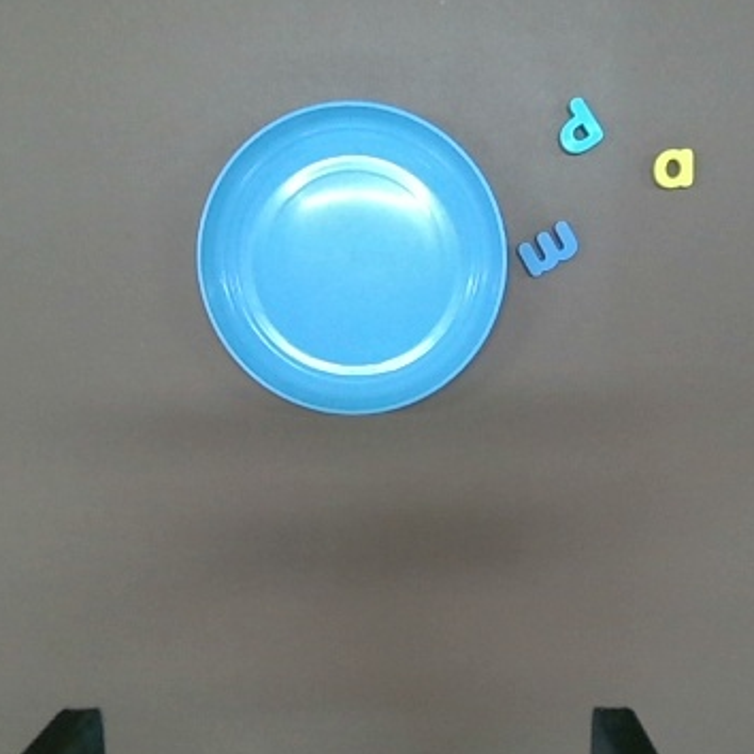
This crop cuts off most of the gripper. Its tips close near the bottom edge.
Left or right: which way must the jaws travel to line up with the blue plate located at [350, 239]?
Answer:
That's left.
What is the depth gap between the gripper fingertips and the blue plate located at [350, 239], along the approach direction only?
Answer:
39.3 cm.
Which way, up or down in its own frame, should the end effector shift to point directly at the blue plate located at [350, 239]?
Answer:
The gripper should go up.
